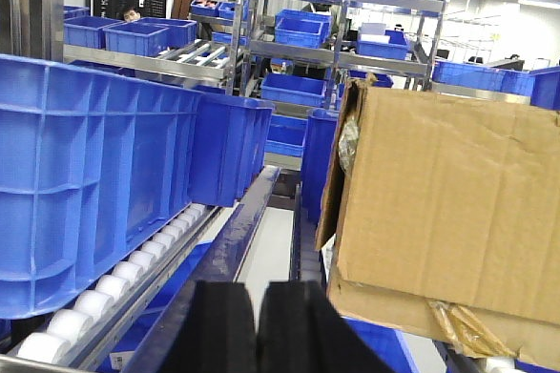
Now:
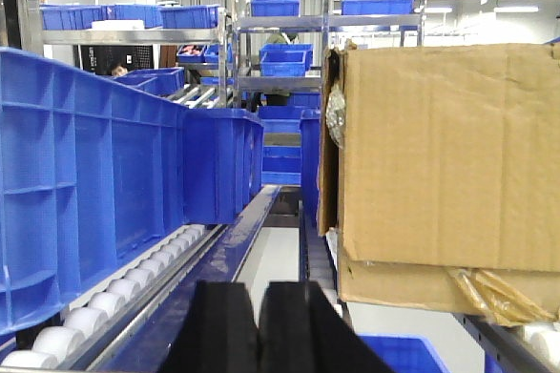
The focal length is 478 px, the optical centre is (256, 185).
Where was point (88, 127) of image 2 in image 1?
[113, 122]
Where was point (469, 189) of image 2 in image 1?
[459, 232]
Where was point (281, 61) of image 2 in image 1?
[297, 30]
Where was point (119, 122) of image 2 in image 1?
[142, 116]
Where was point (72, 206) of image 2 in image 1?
[93, 200]
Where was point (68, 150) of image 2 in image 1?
[95, 149]
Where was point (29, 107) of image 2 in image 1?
[67, 114]
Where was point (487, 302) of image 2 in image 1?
[458, 334]
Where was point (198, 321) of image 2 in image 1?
on the gripper
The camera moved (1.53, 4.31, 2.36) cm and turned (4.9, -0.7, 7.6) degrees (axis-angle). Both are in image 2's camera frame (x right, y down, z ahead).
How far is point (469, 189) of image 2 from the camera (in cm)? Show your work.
Same point in image 1: (459, 232)
Lens distortion: small
With the camera's turn undone = (459, 232) rotated by (-4.9, 0.7, -7.6) degrees = (475, 246)
Parallax in y = 246 - 189 = 57 px
Pixels from centre = 246 - 185 = 61 px
Depth = (focal length · move down - pixels from centre · move ahead) / parallax = (478 · 4.31 - 61 · 2.36) / 57 = (2060.18 - 143.96) / 57 = 1916.22 / 57 = 33.6 cm
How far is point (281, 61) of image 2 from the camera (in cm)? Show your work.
Same point in image 1: (297, 30)
Lens distortion: small
With the camera's turn undone = (297, 30) rotated by (-4.9, 0.7, -7.6) degrees = (284, 70)
Parallax in y = 70 - 61 = 9 px, too small to triangulate
Depth ≈ 269.8 cm
